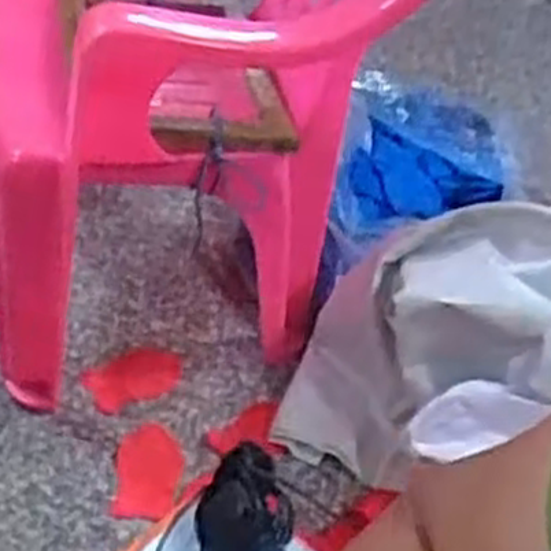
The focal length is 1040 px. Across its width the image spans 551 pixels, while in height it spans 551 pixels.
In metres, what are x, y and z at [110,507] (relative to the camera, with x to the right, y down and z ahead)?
(-0.173, 0.242, 1.089)

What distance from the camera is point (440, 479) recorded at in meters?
0.408

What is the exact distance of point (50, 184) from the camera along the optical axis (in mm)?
1009

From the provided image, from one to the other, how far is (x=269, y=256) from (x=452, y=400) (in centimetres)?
25.7

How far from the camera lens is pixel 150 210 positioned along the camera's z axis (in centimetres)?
141.0

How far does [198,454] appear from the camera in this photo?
1160mm

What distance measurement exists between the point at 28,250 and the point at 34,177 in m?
0.097

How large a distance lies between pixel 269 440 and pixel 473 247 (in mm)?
310

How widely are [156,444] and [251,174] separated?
32.4 centimetres

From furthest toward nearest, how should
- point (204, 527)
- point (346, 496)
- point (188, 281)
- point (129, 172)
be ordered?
point (188, 281) > point (346, 496) > point (129, 172) > point (204, 527)

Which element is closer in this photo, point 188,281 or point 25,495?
point 25,495

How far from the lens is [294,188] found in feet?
3.643

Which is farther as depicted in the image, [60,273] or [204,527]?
[60,273]

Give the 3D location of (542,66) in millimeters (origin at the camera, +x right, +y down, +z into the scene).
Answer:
(485, -383, 1920)

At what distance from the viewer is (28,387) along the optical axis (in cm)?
116.7

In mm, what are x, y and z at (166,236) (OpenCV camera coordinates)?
(-153, -55, 1445)

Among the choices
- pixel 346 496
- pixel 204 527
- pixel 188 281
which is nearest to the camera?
pixel 204 527

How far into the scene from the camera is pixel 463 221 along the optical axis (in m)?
1.150

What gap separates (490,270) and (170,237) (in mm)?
508

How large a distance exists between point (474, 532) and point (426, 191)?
1.069 metres

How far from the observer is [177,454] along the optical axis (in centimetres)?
115.0

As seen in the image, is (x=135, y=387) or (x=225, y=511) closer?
(x=225, y=511)

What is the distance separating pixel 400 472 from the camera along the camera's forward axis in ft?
3.995
